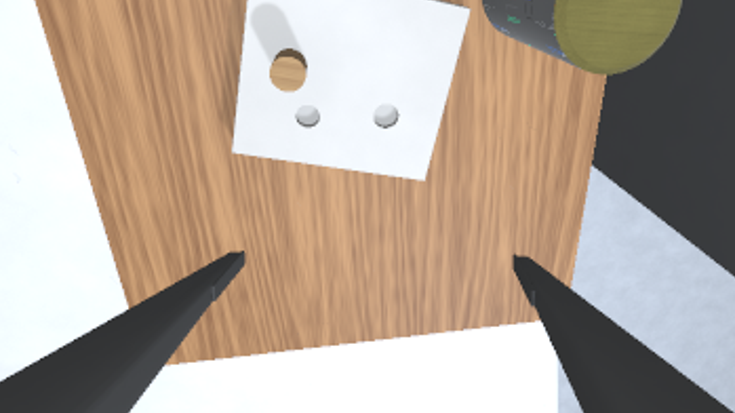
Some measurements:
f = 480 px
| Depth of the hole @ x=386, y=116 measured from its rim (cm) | 0.6 |
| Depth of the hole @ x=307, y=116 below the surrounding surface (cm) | 0.6 |
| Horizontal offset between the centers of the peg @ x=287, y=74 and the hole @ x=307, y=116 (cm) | 3.7 |
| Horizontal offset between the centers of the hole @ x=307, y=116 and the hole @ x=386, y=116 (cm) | 5.5 |
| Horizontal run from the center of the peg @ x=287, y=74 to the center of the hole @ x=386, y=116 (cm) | 7.4 |
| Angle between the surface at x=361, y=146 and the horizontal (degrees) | 0 |
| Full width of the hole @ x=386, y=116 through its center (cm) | 1.8 |
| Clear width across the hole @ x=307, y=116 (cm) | 1.6 |
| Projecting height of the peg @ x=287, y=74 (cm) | 2.6 |
